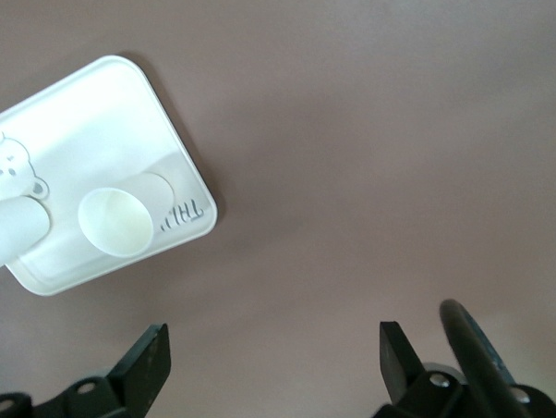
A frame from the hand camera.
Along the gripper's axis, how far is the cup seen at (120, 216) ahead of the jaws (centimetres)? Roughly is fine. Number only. 24
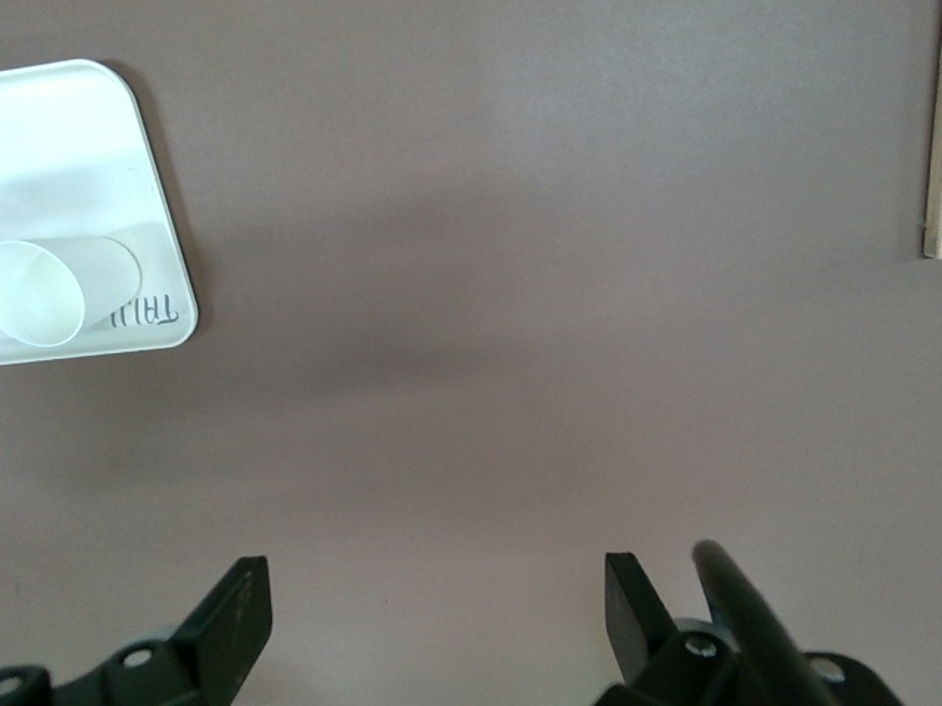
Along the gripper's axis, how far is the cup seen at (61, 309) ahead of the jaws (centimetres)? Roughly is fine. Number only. 28
